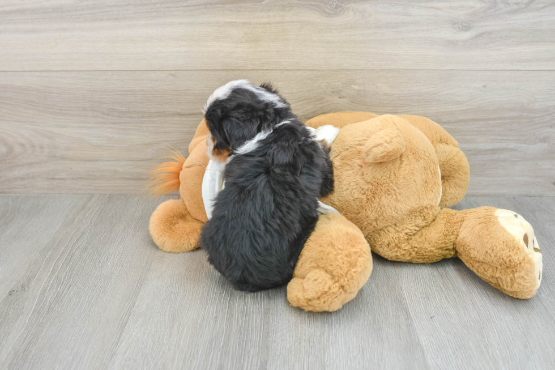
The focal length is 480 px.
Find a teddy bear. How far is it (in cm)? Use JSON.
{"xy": [372, 211], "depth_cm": 62.9}
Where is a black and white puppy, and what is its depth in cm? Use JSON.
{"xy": [261, 185], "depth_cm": 56.4}
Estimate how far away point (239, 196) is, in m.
0.570
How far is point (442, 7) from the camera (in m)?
0.698
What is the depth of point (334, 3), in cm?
69.6
